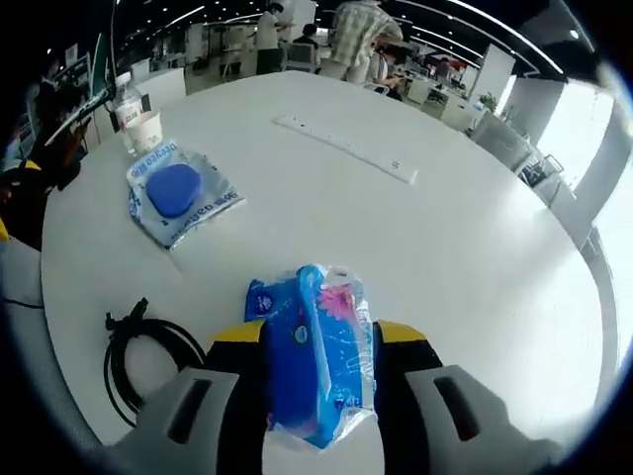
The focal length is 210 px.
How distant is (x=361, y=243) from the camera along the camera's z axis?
0.738 ft

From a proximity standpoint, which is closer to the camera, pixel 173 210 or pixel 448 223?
pixel 173 210

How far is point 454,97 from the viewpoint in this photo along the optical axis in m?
1.81

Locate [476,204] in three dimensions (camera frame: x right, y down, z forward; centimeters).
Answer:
(30.6, -5.8, 32.3)

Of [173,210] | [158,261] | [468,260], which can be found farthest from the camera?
[468,260]

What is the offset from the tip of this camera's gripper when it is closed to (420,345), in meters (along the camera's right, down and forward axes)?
(0.035, -0.004, -0.050)

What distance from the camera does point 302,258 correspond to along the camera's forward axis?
0.668ft

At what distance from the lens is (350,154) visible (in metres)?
0.34

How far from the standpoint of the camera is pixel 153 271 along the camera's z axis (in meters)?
0.16

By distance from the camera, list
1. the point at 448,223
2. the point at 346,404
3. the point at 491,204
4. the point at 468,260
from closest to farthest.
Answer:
1. the point at 346,404
2. the point at 468,260
3. the point at 448,223
4. the point at 491,204

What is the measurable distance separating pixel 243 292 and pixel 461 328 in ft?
0.75

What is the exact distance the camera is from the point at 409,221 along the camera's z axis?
260mm

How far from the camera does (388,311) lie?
0.593 feet

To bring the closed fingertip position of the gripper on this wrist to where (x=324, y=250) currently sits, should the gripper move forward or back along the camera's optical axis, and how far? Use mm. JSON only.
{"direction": "forward", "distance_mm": 85}

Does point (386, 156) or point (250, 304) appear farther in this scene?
point (386, 156)

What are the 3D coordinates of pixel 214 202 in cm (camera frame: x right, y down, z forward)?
(-11.6, -3.5, 20.8)

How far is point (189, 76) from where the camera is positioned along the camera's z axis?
9.850 feet

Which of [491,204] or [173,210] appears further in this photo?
[491,204]

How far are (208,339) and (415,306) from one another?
0.20 m

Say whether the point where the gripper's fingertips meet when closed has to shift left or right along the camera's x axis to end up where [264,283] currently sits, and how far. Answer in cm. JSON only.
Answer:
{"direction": "left", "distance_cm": 6.1}

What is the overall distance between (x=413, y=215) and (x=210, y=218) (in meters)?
0.26

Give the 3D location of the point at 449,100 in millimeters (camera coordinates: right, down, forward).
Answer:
(1639, -1689, 1864)

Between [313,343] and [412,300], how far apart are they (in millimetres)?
127

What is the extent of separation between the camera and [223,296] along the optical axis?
0.546 feet

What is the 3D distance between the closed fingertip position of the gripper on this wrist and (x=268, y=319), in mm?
51

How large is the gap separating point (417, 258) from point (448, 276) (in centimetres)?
4.7

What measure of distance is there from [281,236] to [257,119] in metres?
0.31
